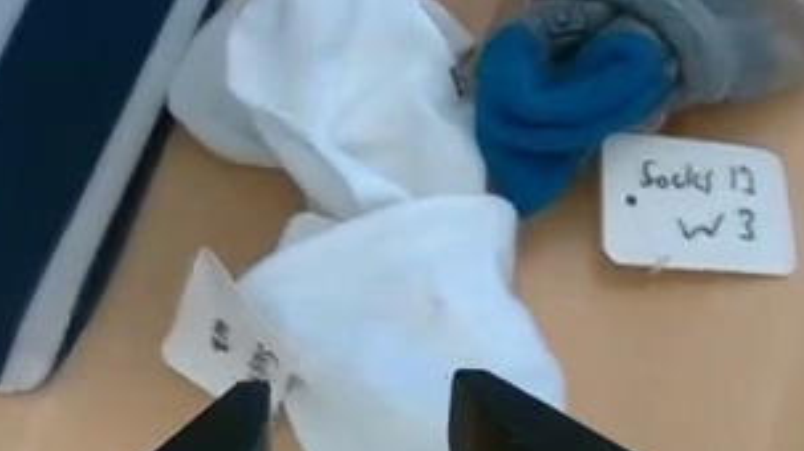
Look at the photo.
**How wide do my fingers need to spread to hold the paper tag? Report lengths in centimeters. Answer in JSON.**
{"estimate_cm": 5.0}

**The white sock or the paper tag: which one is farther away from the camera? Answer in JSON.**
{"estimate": "paper tag"}

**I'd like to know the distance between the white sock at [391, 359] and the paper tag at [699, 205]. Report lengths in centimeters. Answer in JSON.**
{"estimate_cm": 9.9}

